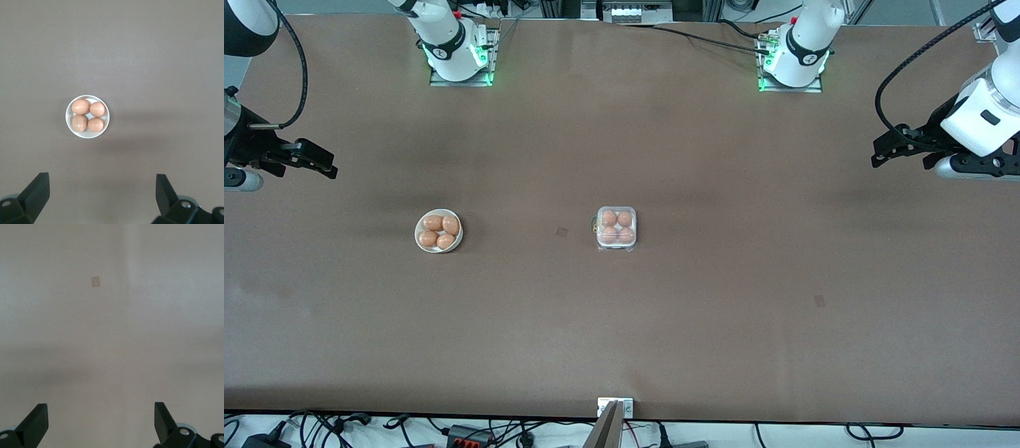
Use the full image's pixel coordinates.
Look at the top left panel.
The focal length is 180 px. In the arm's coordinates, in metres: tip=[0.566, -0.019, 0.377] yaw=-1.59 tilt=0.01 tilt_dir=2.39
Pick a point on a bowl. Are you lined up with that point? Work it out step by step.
Bowl: pixel (87, 135)
Going straight down, the gripper lands at: (112, 116)
Offset right in the picture ≈ -0.068 m
Offset up in the picture ≈ -0.044 m
Picture right, in the arm's axes = (cos(yaw), sin(yaw)) = (cos(-1.59), sin(-1.59)) = (-0.019, -1.000)
Picture up, in the arm's axes = (-sin(yaw), cos(yaw)) = (1.000, -0.019)
Move = offset right · picture right + offset up · picture up = -0.068 · (-0.019, -1.000) + (-0.044) · (1.000, -0.019) = (-0.043, 0.069) m
New position = tip + move = (0.566, -0.019) + (-0.043, 0.069) = (0.523, 0.050) m
Length of the move = √((-0.043)² + 0.069²) = 0.081 m
Lined up (within 0.02 m)? 0.081 ≥ 0.02, so no
